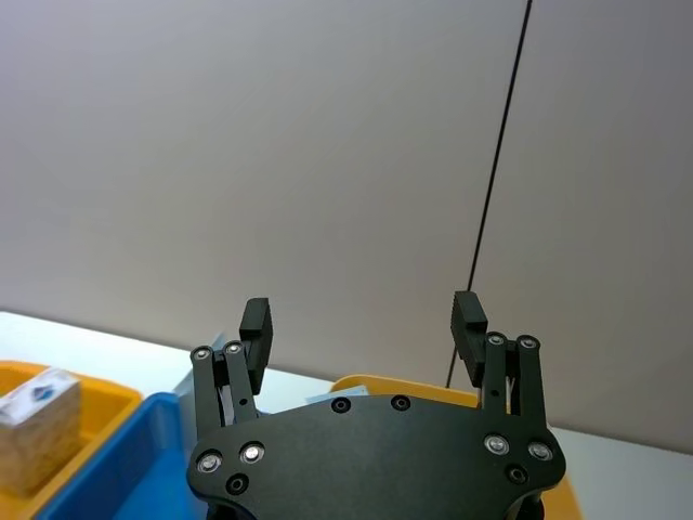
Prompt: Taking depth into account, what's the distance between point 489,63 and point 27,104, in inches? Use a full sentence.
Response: The real-world distance between point 489,63 and point 27,104 is approximately 20.3 in.

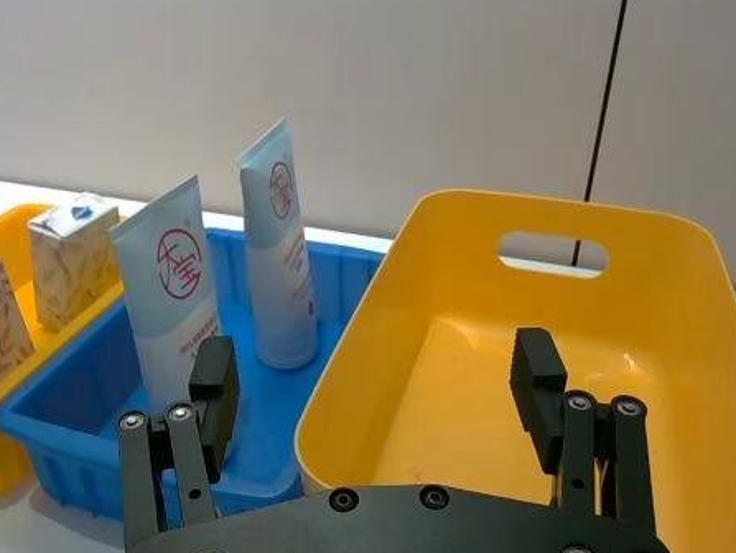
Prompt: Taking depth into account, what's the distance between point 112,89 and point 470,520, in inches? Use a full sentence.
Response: The real-world distance between point 112,89 and point 470,520 is approximately 26.0 in.

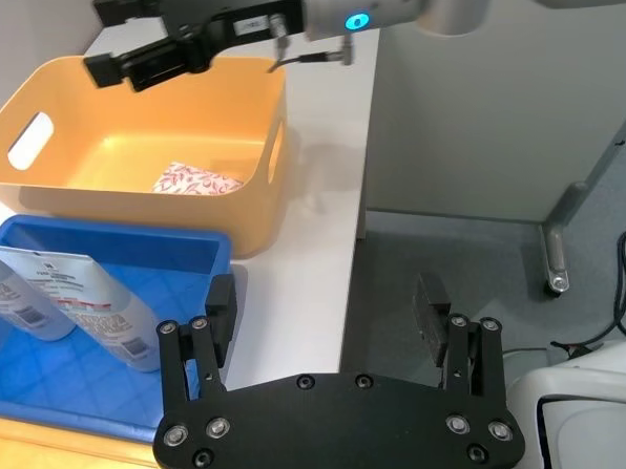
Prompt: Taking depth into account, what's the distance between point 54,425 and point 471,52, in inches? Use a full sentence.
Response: The real-world distance between point 54,425 and point 471,52 is approximately 36.6 in.

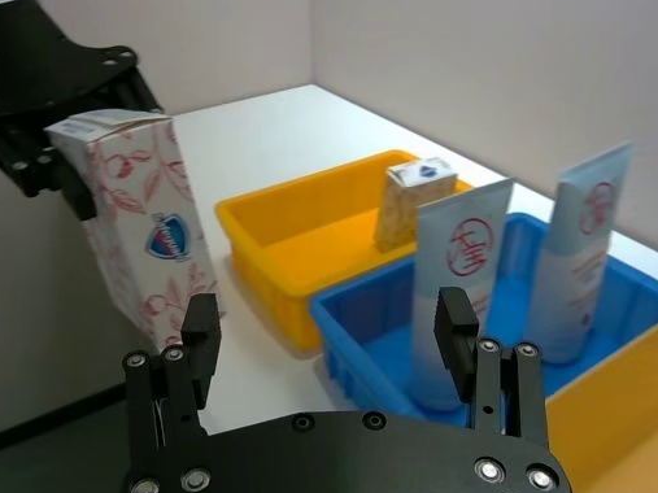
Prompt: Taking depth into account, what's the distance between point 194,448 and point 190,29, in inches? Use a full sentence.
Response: The real-world distance between point 194,448 and point 190,29 is approximately 34.9 in.

